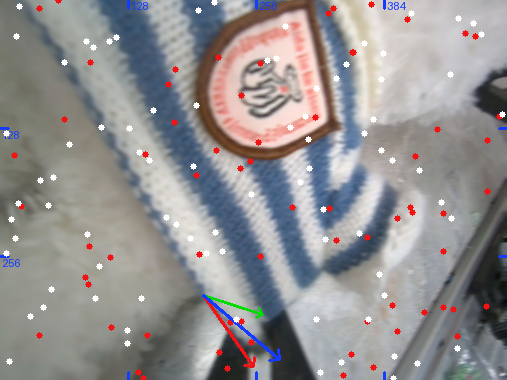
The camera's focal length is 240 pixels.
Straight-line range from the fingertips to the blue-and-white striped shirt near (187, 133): 72mm.
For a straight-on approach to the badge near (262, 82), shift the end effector 2mm right and 79mm up.
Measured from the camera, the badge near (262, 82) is 63mm away.
